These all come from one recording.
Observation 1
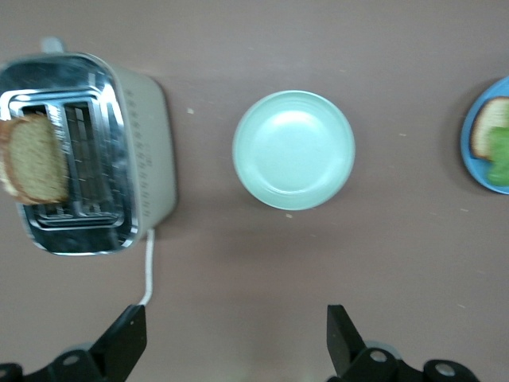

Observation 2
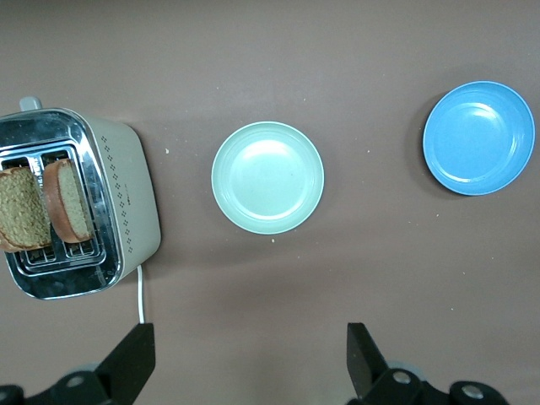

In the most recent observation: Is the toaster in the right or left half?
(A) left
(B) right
(A)
